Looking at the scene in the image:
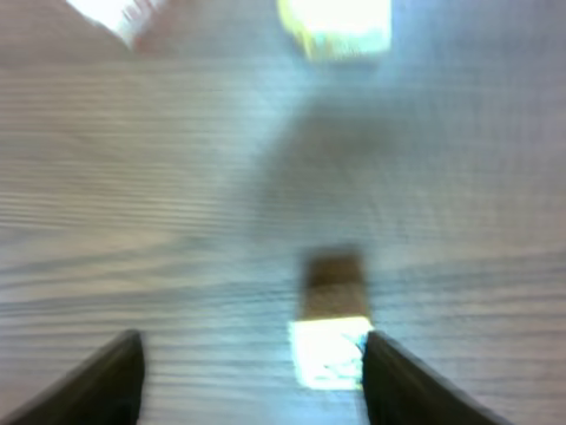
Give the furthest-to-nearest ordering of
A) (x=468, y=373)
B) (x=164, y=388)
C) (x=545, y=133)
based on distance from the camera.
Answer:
(x=164, y=388) → (x=468, y=373) → (x=545, y=133)

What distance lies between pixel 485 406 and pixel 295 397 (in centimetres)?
9.0

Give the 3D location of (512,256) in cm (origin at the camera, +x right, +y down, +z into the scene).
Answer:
(9.8, 1.9, 17.2)

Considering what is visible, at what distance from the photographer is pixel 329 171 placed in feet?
0.566

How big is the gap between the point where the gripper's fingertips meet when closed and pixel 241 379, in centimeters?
12.1

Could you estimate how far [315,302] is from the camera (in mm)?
187

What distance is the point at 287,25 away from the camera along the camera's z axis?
0.161 m

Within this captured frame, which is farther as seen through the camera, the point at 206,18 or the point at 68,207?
the point at 68,207

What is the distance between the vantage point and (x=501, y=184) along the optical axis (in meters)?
0.166

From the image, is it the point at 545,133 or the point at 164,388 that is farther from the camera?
the point at 164,388

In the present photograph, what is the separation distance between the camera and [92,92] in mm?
176

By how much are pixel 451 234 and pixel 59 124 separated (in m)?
0.192

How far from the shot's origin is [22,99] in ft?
0.594

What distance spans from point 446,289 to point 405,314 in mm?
22

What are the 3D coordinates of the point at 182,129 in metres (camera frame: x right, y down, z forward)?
(-0.047, -0.039, 0.176)

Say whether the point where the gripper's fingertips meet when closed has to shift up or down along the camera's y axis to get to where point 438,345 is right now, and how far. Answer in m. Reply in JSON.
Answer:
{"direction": "down", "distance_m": 0.028}

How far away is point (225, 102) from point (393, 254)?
0.335ft

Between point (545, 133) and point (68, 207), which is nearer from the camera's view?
point (545, 133)

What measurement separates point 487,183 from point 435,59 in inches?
2.18

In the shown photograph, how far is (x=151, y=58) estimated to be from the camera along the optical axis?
17.0 cm

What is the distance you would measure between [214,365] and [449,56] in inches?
7.20

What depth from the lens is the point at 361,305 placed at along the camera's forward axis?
6.85 inches

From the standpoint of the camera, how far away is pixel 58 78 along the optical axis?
176mm

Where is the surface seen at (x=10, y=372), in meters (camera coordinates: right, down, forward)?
(-0.169, 0.099, 0.222)

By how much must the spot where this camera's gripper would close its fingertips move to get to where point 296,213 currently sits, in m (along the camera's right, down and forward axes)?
(0.014, -0.034, 0.084)

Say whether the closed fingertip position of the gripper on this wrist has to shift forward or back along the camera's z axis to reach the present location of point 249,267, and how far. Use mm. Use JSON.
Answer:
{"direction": "forward", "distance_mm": 93}

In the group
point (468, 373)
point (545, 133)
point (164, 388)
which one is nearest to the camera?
point (545, 133)
